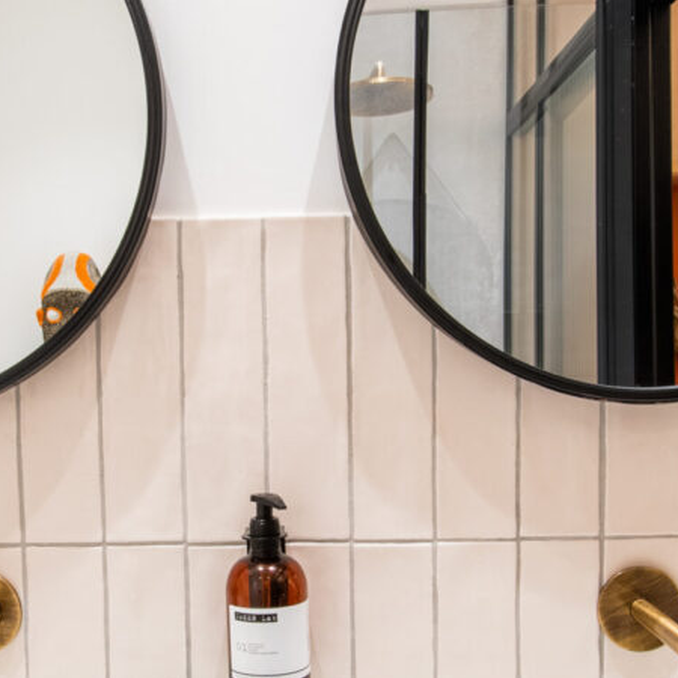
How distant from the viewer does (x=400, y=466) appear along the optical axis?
3.08ft

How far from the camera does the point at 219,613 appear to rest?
93cm

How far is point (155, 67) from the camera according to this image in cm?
90

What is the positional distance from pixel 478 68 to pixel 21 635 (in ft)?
2.33

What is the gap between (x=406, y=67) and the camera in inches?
35.8

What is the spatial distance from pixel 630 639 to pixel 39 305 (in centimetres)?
66

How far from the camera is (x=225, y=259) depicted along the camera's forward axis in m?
0.93

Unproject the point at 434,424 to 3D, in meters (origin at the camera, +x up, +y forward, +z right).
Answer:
(-0.09, 0.94, 0.09)

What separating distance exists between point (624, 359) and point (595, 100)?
244 mm

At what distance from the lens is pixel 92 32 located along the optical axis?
897 millimetres

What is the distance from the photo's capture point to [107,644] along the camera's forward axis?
3.03 feet

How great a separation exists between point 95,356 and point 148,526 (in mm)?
178

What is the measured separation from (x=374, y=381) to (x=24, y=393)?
348 millimetres

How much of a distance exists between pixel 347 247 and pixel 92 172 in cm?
26

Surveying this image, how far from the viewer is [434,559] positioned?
94 cm

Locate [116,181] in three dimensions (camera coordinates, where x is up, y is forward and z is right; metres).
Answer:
(0.15, 0.90, -0.21)

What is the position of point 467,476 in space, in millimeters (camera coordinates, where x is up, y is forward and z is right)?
(-138, 944, 126)

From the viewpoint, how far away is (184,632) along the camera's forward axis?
0.93 m
